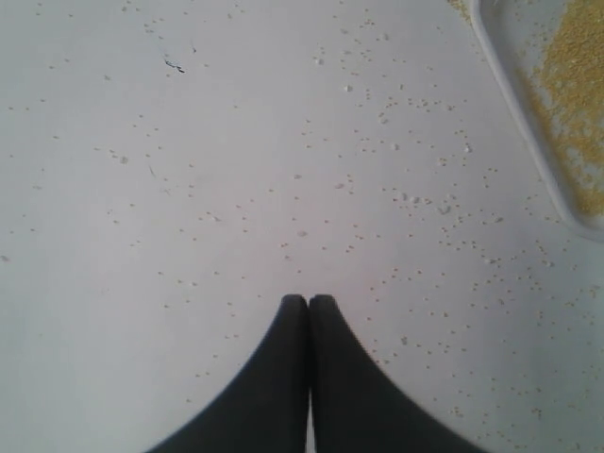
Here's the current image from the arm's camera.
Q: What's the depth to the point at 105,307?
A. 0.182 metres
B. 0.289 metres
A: B
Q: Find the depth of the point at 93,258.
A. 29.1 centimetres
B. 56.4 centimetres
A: A
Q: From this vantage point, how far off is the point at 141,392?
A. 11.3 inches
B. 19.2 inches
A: A
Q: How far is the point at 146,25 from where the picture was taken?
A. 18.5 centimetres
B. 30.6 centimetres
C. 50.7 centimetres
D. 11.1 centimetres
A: B
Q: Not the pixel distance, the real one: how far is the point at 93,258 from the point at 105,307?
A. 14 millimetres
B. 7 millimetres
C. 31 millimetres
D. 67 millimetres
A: C
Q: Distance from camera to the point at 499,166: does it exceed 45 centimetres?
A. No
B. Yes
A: A
